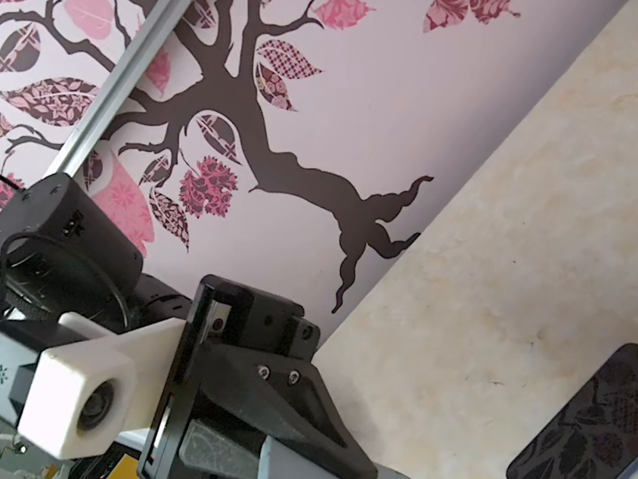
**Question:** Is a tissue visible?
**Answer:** No.

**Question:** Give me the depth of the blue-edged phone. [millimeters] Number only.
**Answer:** 382

